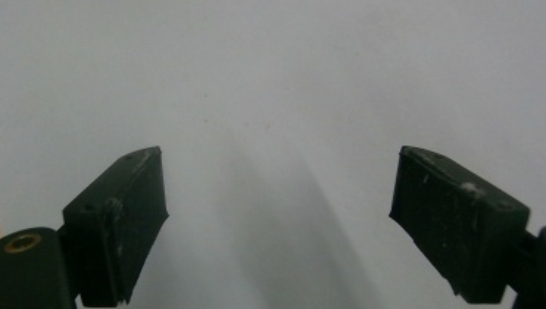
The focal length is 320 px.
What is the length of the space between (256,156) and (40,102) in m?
0.10

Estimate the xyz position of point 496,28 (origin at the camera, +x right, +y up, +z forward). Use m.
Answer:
(0.127, 0.071, 0.185)

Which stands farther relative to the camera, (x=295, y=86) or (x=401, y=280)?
(x=295, y=86)

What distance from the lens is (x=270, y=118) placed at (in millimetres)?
152

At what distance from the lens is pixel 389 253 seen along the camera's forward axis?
135 mm

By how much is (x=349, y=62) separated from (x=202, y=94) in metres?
0.08

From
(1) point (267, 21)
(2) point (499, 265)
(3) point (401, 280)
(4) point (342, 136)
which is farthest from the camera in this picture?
(1) point (267, 21)

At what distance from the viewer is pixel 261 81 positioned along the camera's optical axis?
0.16 meters

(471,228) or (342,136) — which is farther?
(342,136)

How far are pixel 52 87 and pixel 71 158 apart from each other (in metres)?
0.04

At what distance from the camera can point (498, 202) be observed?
0.07m

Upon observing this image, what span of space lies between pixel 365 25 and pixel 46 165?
6.81 inches

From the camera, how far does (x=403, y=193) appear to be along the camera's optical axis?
9.6cm

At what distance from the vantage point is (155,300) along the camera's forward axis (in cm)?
12.1

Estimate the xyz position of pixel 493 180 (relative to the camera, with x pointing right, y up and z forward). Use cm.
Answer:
(10.3, -1.2, 15.3)

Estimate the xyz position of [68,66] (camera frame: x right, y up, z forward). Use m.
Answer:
(-0.101, 0.043, 0.154)

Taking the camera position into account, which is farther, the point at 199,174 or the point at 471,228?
the point at 199,174

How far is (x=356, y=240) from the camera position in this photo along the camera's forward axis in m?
0.14

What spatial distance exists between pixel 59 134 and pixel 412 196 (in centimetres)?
14.6

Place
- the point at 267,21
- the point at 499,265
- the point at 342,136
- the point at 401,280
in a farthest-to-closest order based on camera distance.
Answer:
the point at 267,21
the point at 342,136
the point at 401,280
the point at 499,265

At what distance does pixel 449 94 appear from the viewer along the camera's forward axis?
0.17 metres

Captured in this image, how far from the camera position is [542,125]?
165 millimetres

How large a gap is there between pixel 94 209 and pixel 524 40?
0.743 ft
